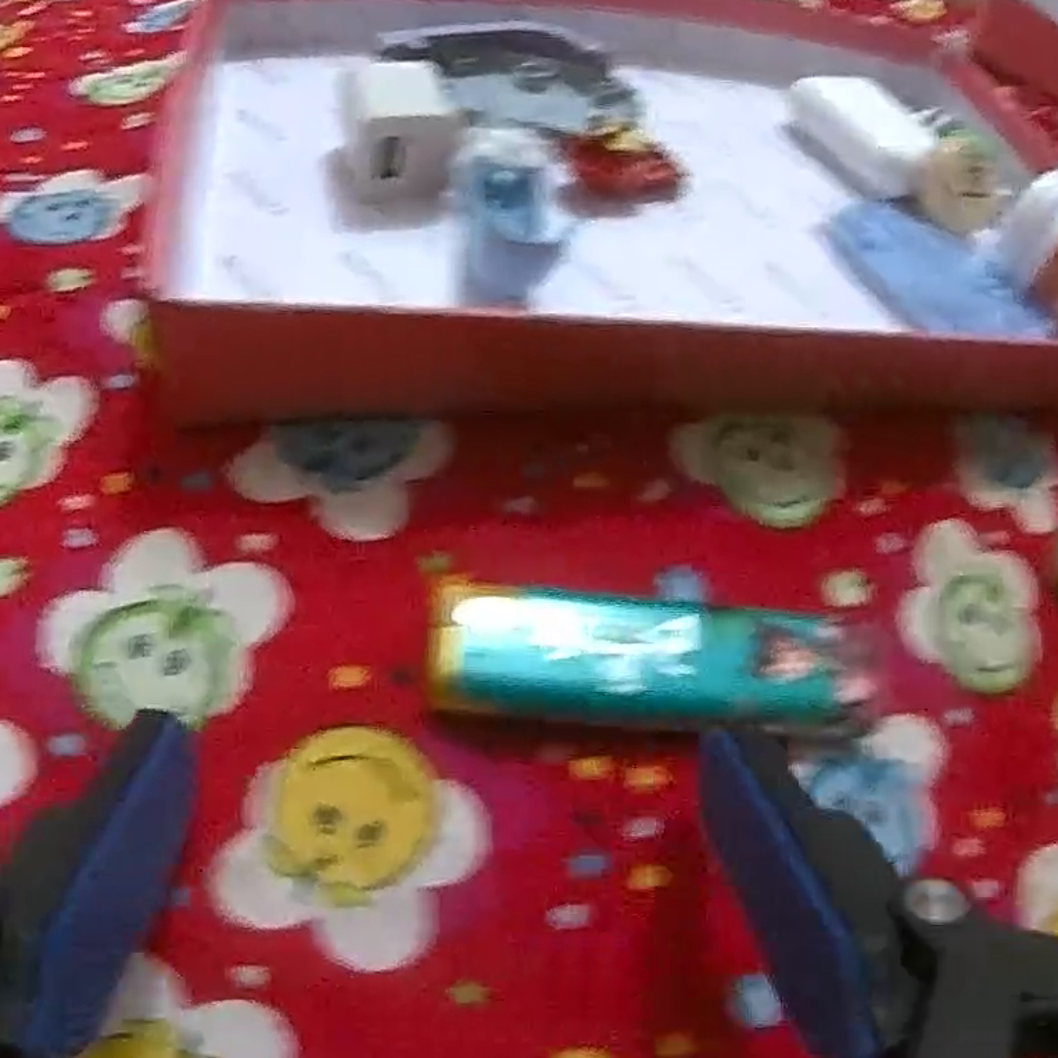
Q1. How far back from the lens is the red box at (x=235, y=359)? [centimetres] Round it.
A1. 14cm

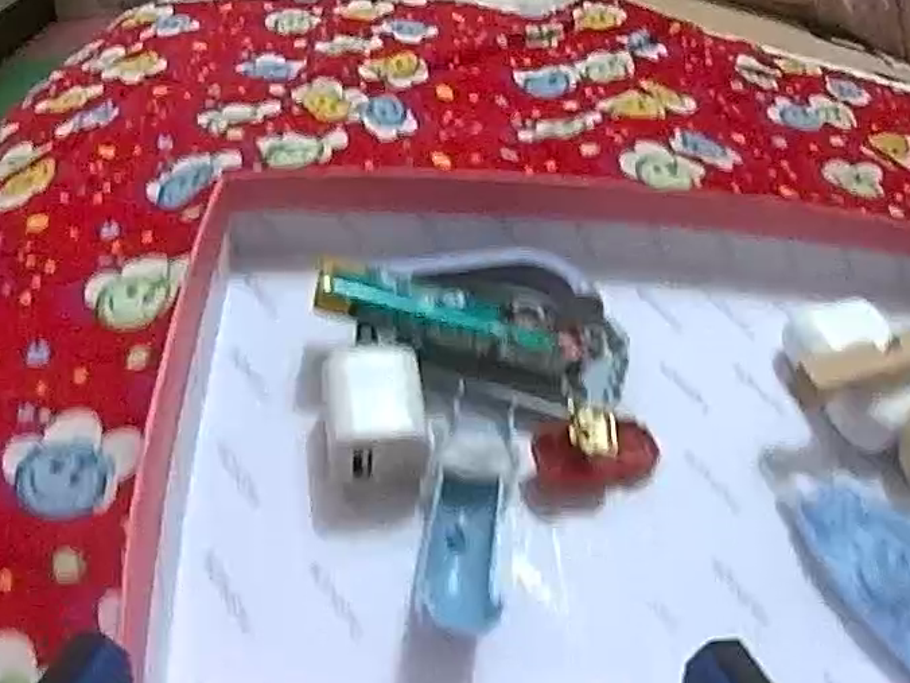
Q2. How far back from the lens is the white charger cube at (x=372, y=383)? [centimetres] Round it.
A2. 21cm

